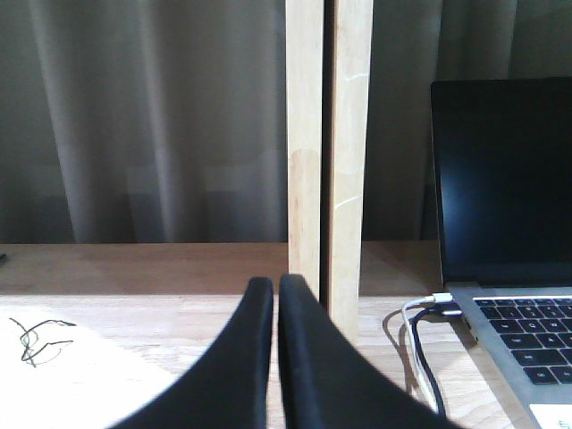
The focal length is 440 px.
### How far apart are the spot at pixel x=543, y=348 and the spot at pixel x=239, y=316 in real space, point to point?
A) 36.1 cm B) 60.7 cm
A)

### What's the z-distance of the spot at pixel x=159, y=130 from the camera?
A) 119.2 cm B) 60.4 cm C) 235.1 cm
B)

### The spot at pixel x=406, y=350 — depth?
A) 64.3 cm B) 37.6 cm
B)

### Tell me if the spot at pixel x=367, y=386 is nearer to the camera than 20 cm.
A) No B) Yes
B)

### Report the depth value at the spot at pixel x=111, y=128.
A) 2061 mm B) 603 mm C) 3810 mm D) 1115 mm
B)

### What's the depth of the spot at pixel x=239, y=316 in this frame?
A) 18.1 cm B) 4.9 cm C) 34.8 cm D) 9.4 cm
D)

